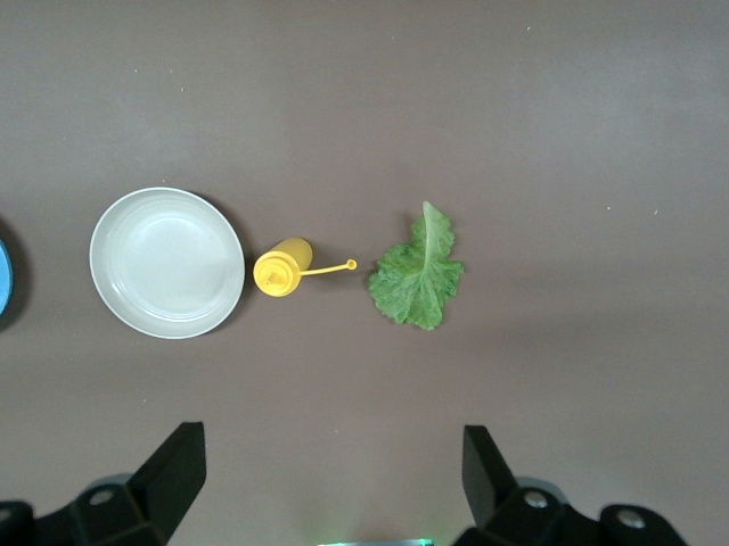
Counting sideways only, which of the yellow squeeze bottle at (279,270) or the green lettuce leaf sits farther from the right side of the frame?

The yellow squeeze bottle

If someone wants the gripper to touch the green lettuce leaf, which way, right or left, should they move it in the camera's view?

Right

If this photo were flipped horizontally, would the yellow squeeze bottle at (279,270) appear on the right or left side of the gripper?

Right

